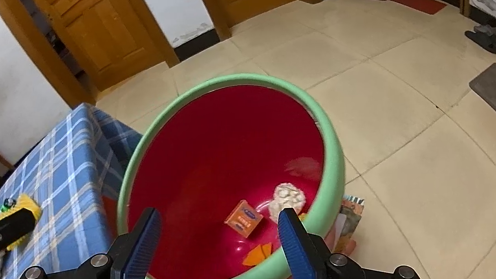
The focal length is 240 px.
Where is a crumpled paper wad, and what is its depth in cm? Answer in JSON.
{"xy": [288, 200], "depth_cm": 38.3}
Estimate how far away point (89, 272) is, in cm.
6.5
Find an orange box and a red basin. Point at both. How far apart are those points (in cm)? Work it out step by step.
Orange box: at (244, 223), depth ≈ 38.9 cm
Red basin: at (227, 156), depth ≈ 36.6 cm
Gap across the image ≈ 11.7 cm
Depth gap = 38.9 - 36.6 = 2.3 cm
Distance = sqrt(gap across the image^2 + depth gap^2) = sqrt(11.7^2 + 2.3^2) = 11.9 cm
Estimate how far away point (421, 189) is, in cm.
55.2
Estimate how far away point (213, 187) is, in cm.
39.3
